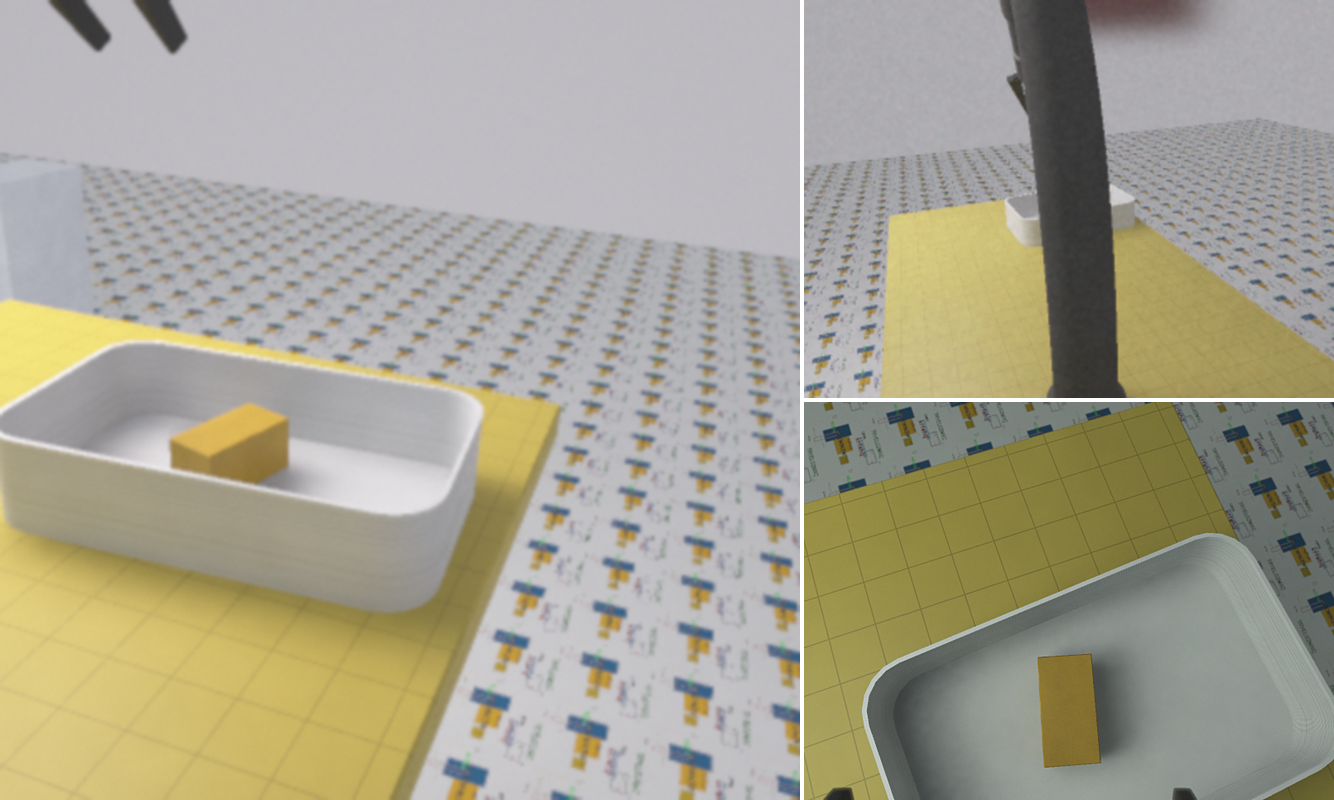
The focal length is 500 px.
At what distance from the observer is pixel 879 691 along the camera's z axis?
0.302 meters

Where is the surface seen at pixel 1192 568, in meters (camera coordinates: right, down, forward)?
(0.095, -0.024, 0.383)

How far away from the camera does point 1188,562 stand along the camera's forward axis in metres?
0.377

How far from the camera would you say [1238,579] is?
1.156ft

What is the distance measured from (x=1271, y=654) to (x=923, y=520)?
0.275 metres

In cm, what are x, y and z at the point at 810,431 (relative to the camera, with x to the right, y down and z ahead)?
(-67.4, -44.3, 129.2)

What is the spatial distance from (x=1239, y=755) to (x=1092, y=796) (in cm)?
10.7

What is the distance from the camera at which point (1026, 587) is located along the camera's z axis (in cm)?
37.4

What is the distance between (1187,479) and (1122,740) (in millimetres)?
213

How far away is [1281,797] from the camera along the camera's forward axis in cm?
34.5

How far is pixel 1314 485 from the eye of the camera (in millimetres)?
1343

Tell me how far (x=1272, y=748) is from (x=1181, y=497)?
7.90 inches

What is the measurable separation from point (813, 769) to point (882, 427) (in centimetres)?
117.7

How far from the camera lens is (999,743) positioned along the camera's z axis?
0.340 metres

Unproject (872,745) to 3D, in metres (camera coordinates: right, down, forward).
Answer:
(-0.111, 0.082, 0.282)

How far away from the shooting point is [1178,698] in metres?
0.356

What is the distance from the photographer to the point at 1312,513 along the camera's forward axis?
52.00 inches
